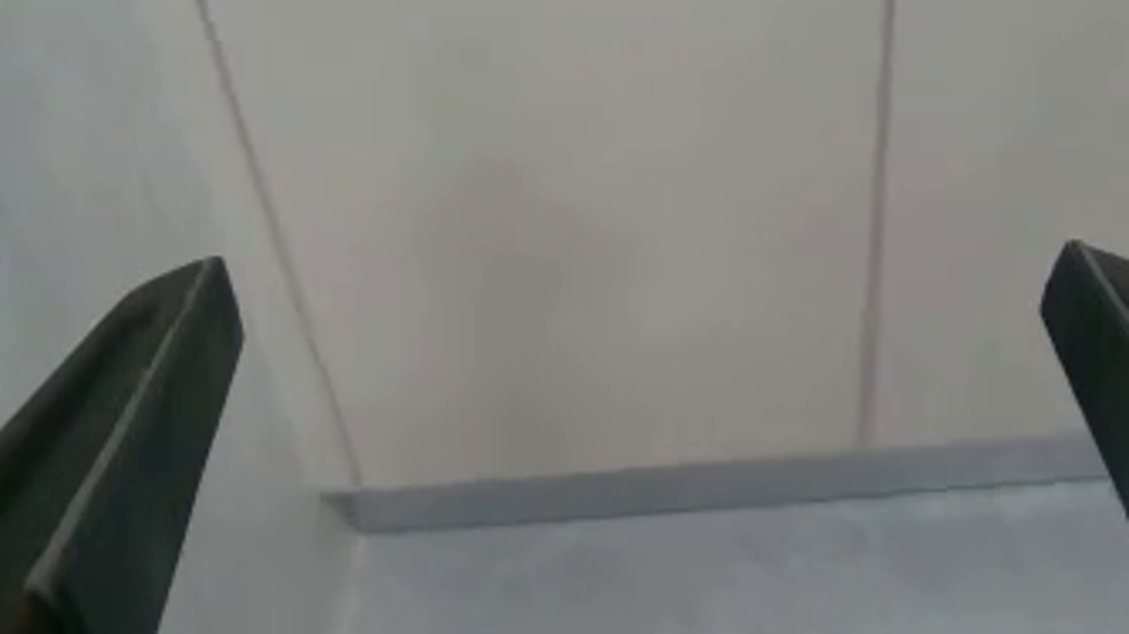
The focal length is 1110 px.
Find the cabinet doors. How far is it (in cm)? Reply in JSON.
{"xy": [604, 55], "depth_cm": 64.6}
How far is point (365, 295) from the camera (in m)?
0.75
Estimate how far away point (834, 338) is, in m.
0.78
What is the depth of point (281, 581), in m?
0.78
